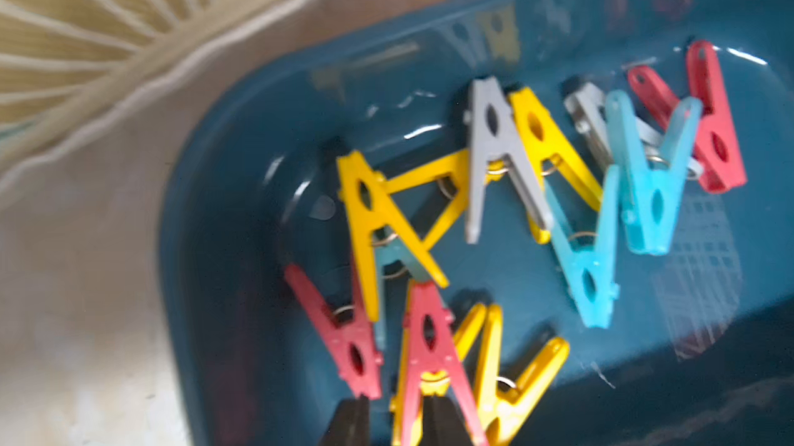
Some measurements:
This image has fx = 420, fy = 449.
* **claw tip to the storage box at (758,394) distance (centimeters):** 15.9
* **the red clothespin at (427,362) range from camera (centimeters):** 14.4
* **the red clothespin at (427,362) lateral offset from jaws (centimeters):** right by 1.3
